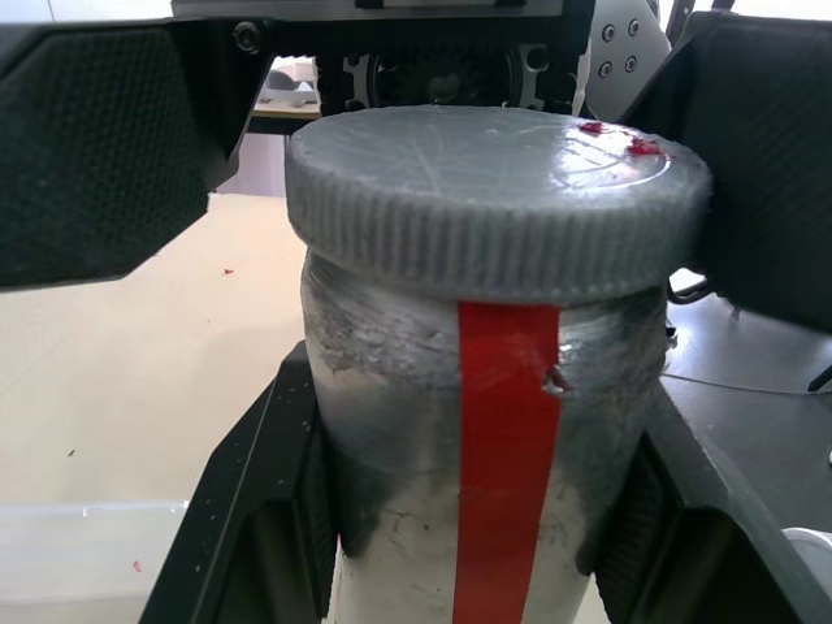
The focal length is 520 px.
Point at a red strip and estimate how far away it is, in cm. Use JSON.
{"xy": [507, 341], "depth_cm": 5.3}
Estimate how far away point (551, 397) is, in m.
0.055
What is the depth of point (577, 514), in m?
0.063
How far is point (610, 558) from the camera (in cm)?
7.0
